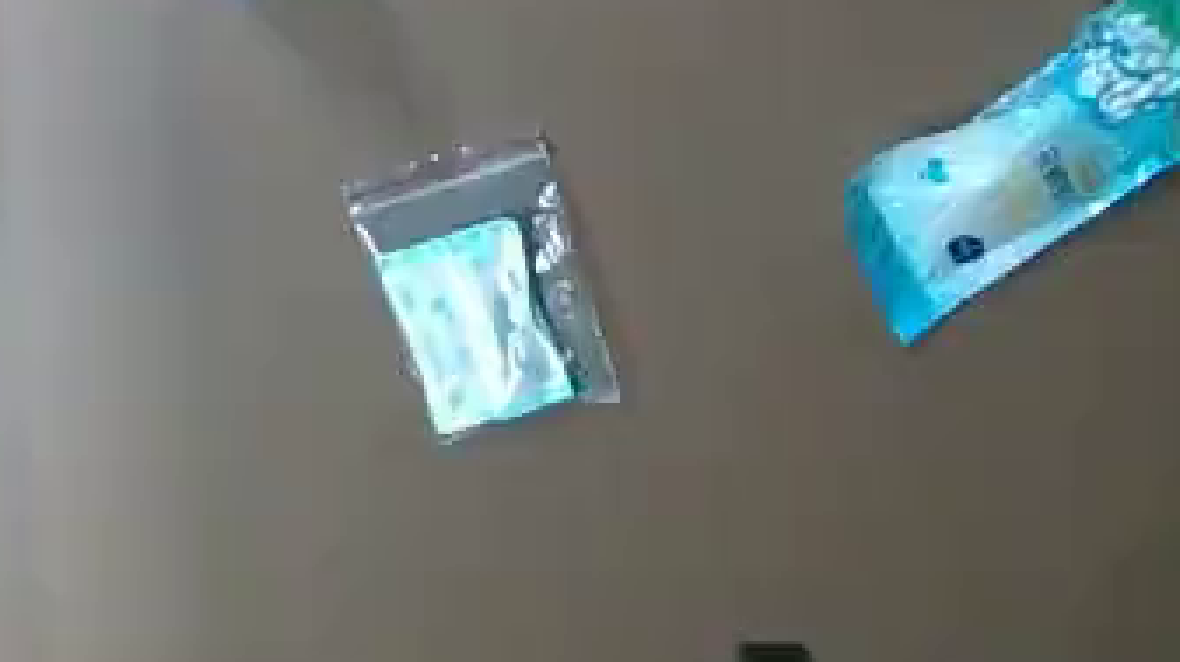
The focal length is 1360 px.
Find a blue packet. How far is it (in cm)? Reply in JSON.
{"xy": [950, 211], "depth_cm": 57.8}
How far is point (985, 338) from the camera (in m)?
0.599
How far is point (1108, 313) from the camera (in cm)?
59.5
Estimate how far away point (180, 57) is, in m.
0.582
